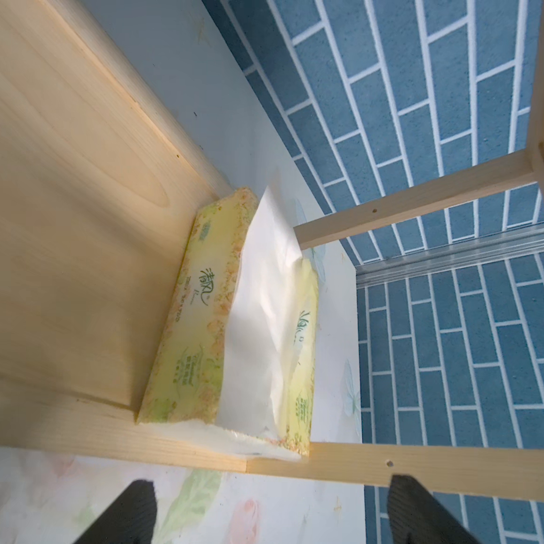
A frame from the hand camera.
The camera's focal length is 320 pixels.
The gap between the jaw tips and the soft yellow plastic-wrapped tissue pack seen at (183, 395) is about 5.7 cm.
